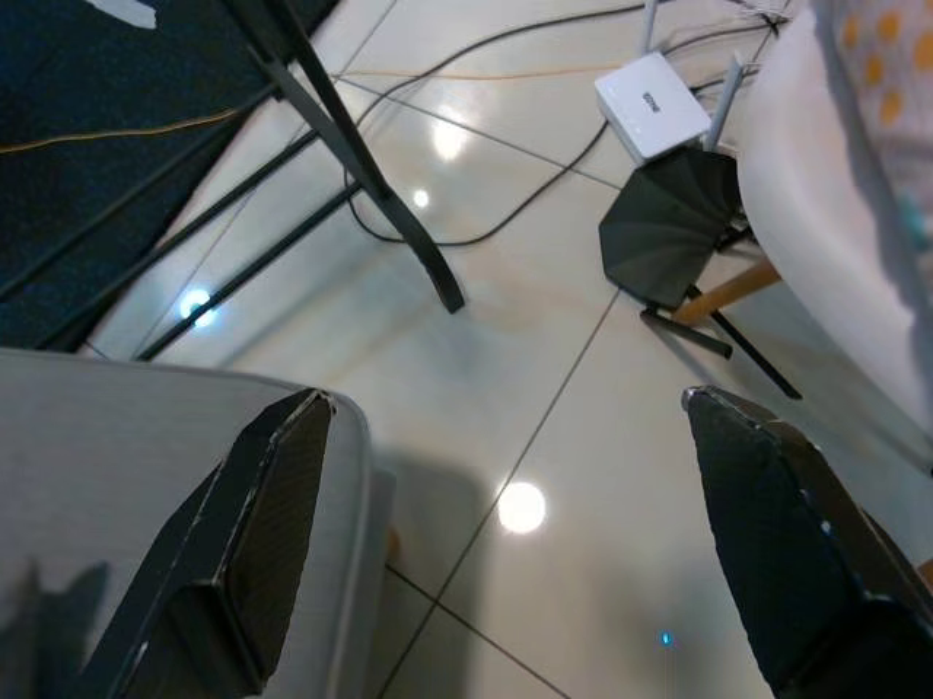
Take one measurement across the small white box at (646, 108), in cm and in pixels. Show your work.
True size ≈ 10.5 cm
Edges: (615, 128), (684, 84)
Size in the image = √((684 − 615)² + (128 − 84)²) = 82 px
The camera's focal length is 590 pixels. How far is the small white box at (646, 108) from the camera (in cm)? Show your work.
Distance from the camera = focal length × true size ÷ size in the image = 590 × 10.5 ÷ 82 = 75.5 cm
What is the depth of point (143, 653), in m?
0.06
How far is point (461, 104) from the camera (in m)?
0.90
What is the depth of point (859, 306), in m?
0.34
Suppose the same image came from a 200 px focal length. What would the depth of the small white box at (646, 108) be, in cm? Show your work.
Distance from the camera = focal length × true size ÷ size in the image = 200 × 10.5 ÷ 82 = 25.6 cm
